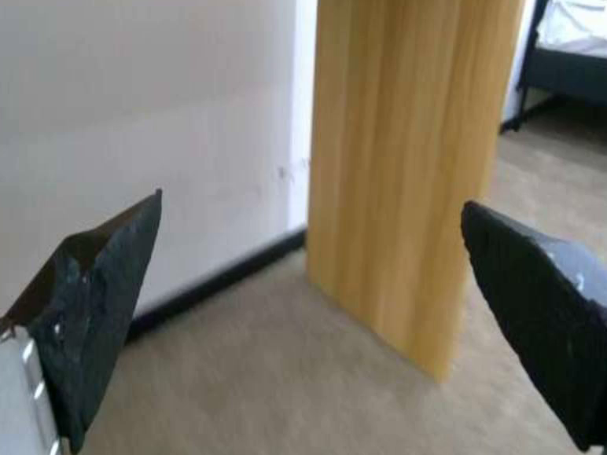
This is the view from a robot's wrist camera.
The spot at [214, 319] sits 90 centimeters from the camera.
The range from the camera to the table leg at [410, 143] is 72 centimeters.
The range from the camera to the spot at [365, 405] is 75 centimeters.
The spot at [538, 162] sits 176 centimeters from the camera.
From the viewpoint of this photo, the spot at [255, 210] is 97 centimeters away.
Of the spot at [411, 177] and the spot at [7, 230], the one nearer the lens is the spot at [7, 230].
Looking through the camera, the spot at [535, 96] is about 214 centimeters away.
